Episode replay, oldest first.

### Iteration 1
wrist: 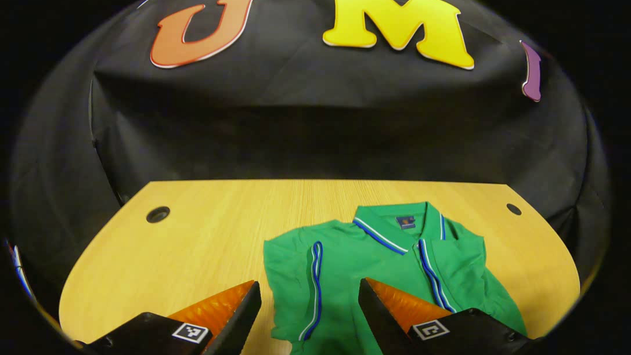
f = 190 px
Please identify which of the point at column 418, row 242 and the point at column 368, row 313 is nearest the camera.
The point at column 368, row 313, it seems.

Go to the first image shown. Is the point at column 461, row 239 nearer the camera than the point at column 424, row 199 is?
Yes.

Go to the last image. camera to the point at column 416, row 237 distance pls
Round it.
Approximately 24 centimetres.


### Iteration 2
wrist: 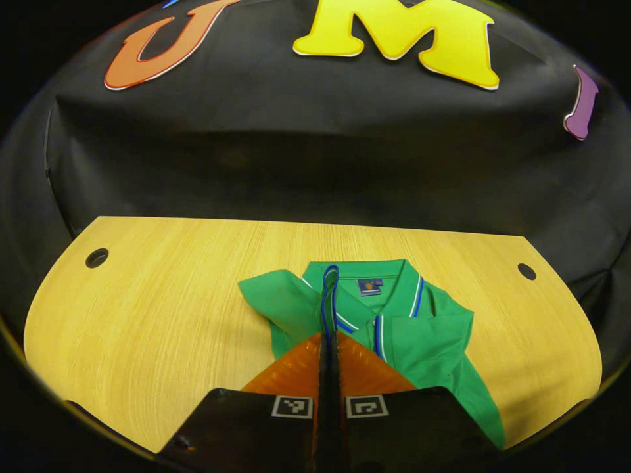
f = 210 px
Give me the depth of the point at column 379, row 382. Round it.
That's 7 centimetres.

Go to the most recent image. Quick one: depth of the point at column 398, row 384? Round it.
The point at column 398, row 384 sits about 7 centimetres away.

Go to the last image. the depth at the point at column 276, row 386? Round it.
Around 7 centimetres.

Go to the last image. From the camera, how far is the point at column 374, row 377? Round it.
I'd estimate 8 centimetres.

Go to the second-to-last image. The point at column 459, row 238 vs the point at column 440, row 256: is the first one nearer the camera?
No.

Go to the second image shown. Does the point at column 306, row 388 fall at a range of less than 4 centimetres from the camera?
No.

